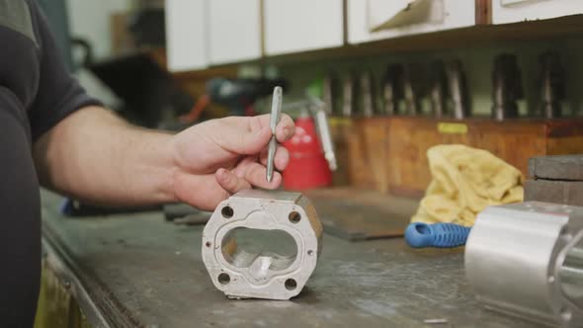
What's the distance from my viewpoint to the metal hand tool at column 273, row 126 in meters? 1.26m
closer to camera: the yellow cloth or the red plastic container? The yellow cloth
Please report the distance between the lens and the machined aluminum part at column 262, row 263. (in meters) 1.21m
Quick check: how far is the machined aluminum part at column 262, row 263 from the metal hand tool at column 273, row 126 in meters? 0.18m
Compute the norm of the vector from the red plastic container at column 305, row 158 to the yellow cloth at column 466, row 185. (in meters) 0.60m
